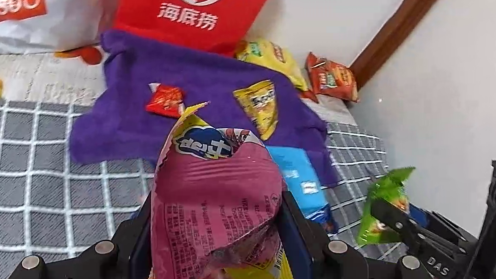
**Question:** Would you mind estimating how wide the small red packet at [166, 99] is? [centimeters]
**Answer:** The small red packet at [166, 99] is approximately 4.4 cm in width.

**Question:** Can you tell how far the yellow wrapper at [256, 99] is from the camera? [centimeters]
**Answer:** The z-distance from the camera to the yellow wrapper at [256, 99] is 40.0 cm.

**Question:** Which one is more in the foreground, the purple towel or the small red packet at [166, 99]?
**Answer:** Between the purple towel and the small red packet at [166, 99], the one more in the foreground is the purple towel.

